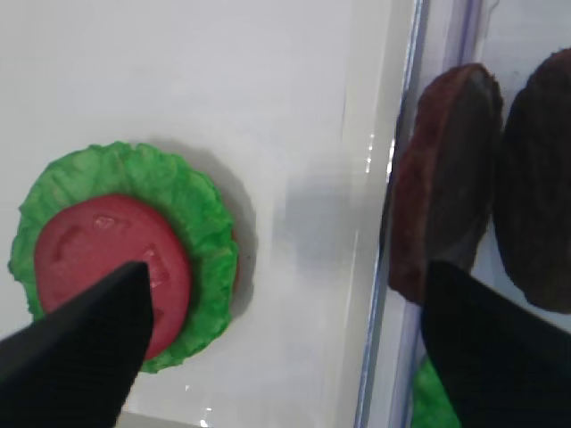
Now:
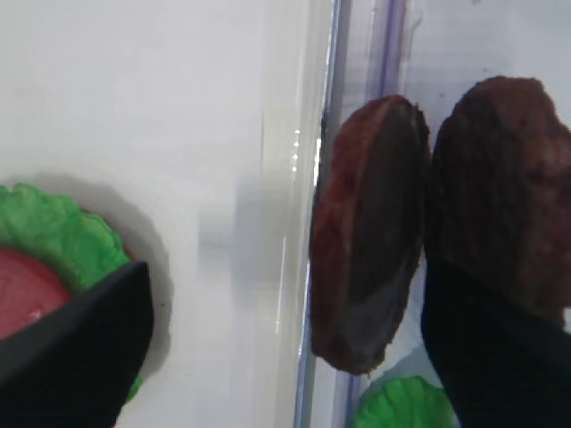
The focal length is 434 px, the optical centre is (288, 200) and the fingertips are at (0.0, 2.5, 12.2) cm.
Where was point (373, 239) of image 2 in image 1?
[449, 189]
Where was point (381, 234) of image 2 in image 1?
[456, 188]
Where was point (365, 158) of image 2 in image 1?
[447, 113]
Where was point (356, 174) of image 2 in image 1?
[439, 125]
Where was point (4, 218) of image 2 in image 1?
[127, 172]
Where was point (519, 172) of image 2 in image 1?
out of view
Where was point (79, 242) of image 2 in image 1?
[186, 196]
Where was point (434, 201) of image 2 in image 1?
[505, 170]
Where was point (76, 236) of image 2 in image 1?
[184, 190]
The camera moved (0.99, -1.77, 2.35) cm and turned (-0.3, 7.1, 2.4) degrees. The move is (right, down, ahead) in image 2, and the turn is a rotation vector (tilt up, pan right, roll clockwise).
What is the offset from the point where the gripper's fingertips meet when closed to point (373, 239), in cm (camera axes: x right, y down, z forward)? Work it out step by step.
Same point in image 1: (449, 189)
Lens distortion: small
With the camera's turn undone = (449, 189) rotated by (0.3, -7.1, -2.4) degrees = (390, 182)
Parallax in y = 182 - 239 = -57 px
Pixels from centre = 182 - 200 = -18 px
Depth = (focal length * move down - pixels from centre * move ahead) / parallax = (434 * (-1.77) - (-18) * 2.35) / (-57) = (-768.18 - (-42.3)) / (-57) = -725.88 / (-57) = 12.7 cm
Right of the camera = (x - centre x) * depth / focal length = (373 - 288) * 12.7 / 434 = 2.5 cm
Down from the camera = (y - centre y) * depth / focal length = (239 - 200) * 12.7 / 434 = 1.1 cm
From the fingertips = (right, down, depth) - fingertips = (2.5, 1.1, 12.7) - (0.0, 2.5, 12.2) = (2.5, -1.4, 0.5) cm
Between the fingers? maybe
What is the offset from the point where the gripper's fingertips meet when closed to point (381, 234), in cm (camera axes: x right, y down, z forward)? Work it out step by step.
Same point in image 1: (456, 188)
Lens distortion: small
With the camera's turn undone = (456, 188) rotated by (0.3, -7.1, -2.4) degrees = (396, 181)
Parallax in y = 181 - 234 = -53 px
Pixels from centre = 181 - 200 = -19 px
Depth = (focal length * move down - pixels from centre * move ahead) / parallax = (434 * (-1.77) - (-19) * 2.35) / (-53) = (-768.18 - (-44.65)) / (-53) = -723.53 / (-53) = 13.7 cm
Right of the camera = (x - centre x) * depth / focal length = (381 - 288) * 13.7 / 434 = 2.9 cm
Down from the camera = (y - centre y) * depth / focal length = (234 - 200) * 13.7 / 434 = 1.1 cm
From the fingertips = (right, down, depth) - fingertips = (2.9, 1.1, 13.7) - (0.0, 2.5, 12.2) = (2.9, -1.4, 1.5) cm
Between the fingers? no
